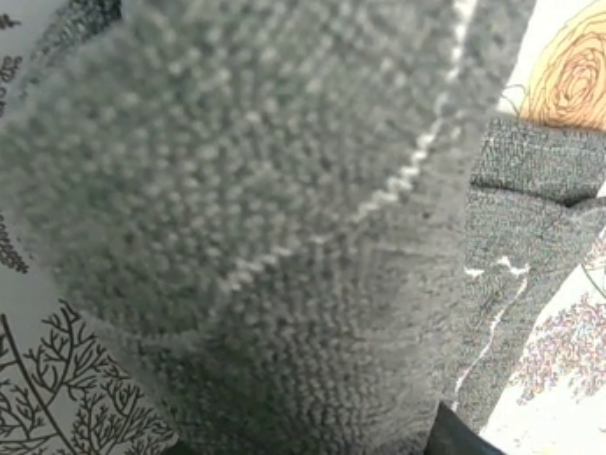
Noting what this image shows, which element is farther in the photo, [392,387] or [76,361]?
[76,361]

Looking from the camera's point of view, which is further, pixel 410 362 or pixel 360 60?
pixel 410 362

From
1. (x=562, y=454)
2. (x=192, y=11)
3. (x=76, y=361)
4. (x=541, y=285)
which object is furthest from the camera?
(x=562, y=454)

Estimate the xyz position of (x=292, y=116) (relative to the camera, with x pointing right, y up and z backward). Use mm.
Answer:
(-1, 11, -70)

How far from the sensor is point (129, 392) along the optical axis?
12.6cm

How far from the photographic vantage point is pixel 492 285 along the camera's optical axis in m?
0.171

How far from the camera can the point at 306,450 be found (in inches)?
3.69

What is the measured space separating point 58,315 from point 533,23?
0.101 m

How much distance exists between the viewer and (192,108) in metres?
0.069

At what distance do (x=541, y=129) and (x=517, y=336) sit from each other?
0.072 meters

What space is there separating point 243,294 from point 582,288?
16.5 cm

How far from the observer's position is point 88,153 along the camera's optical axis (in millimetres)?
70

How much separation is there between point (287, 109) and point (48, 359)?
66mm

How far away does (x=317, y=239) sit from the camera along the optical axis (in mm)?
76

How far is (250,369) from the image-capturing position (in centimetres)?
8.4

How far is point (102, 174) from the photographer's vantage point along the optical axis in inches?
2.78

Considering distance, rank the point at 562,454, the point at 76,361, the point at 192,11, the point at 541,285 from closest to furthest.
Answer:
the point at 192,11, the point at 76,361, the point at 541,285, the point at 562,454

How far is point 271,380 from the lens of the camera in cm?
8.5

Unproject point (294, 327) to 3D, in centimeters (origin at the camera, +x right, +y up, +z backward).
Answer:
(-0.1, -1.2, -8.1)

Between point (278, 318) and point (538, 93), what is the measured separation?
0.305 feet

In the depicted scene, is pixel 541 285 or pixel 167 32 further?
pixel 541 285

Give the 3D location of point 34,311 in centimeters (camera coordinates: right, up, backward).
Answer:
(-4.1, -1.3, -10.6)
